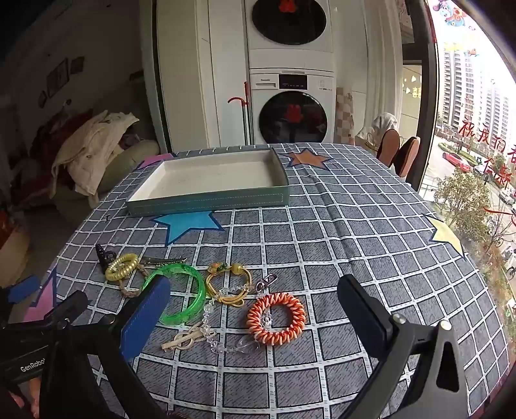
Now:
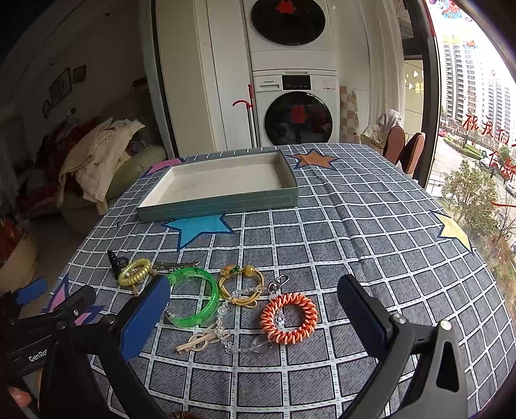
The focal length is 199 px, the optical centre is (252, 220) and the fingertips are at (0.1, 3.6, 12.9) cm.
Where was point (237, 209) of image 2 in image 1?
[227, 205]
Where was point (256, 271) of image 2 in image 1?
[244, 269]
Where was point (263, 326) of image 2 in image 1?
[250, 326]
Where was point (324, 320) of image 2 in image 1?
[312, 321]
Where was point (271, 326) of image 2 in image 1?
[258, 326]
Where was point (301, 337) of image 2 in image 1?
[289, 338]
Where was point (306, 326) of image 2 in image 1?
[294, 327]
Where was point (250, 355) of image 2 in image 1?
[236, 355]
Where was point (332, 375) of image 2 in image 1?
[320, 378]
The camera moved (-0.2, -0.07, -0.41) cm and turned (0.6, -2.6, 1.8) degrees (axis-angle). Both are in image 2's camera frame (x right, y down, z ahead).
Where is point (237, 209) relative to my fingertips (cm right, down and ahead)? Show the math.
Same point in image 1: (227, 205)
Lens distortion: small
Without the rotation = (227, 205) rotated by (-0.6, 2.6, -1.8) degrees = (236, 208)
Disparity in x = 236 - 237 = -1 px, too small to triangulate
Depth by eye ≈ 32.4 cm
Right of the camera = (x - centre x) * depth / focal length = (237 - 252) * 32.4 / 199 = -2.4 cm
Down from the camera = (y - centre y) * depth / focal length = (209 - 220) * 32.4 / 199 = -1.8 cm
From the fingertips = (right, down, depth) - fingertips = (-2.4, -1.8, 32.4) - (0.1, 3.6, 12.9) = (-2.5, -5.4, 19.5) cm
Would the fingertips close on that exact spot? no
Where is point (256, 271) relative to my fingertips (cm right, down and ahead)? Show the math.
Same point in image 1: (244, 269)
Lens distortion: small
Without the rotation = (244, 269) rotated by (-0.6, 2.6, -1.8) degrees = (255, 271)
Disparity in x = 255 - 256 = -1 px, too small to triangulate
Depth by eye ≈ 21.9 cm
Right of the camera ≈ 0.4 cm
Down from the camera ≈ 5.8 cm
From the fingertips = (right, down, depth) - fingertips = (0.4, 5.8, 21.9) - (0.1, 3.6, 12.9) = (0.3, 2.2, 9.0) cm
Would the fingertips close on that exact spot? no
